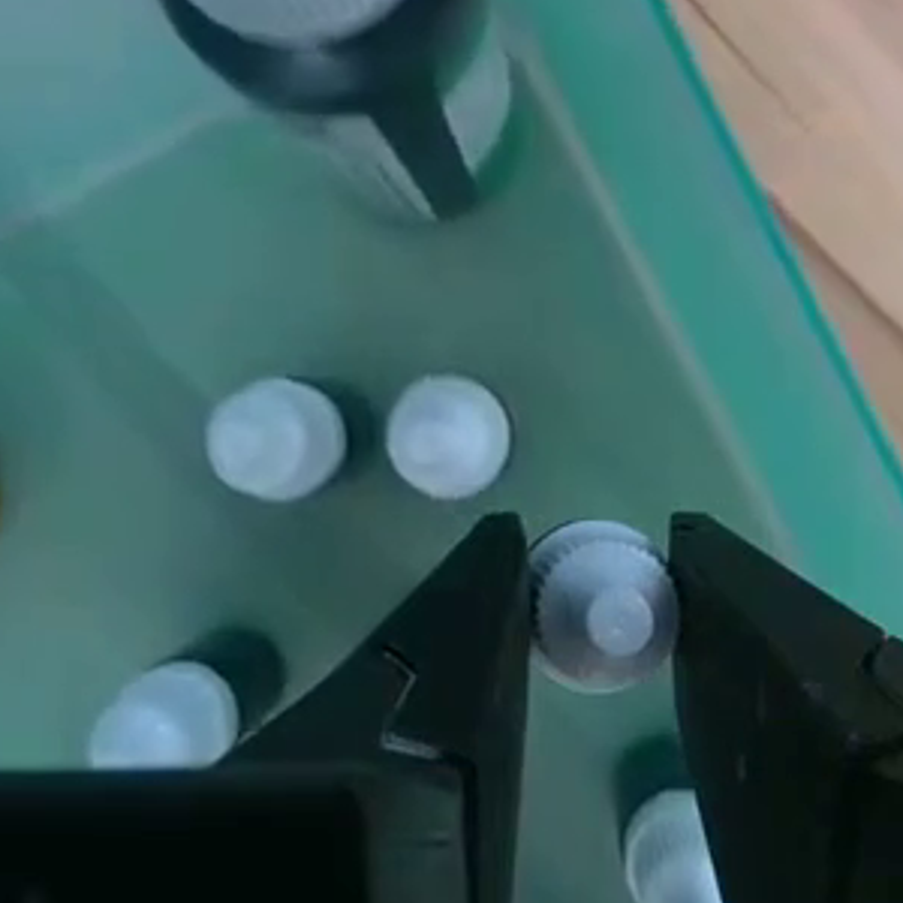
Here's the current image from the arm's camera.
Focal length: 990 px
true width of the white cap located at (449, 431) (mm): 17
range to the white cap located at (449, 431) (mm): 134
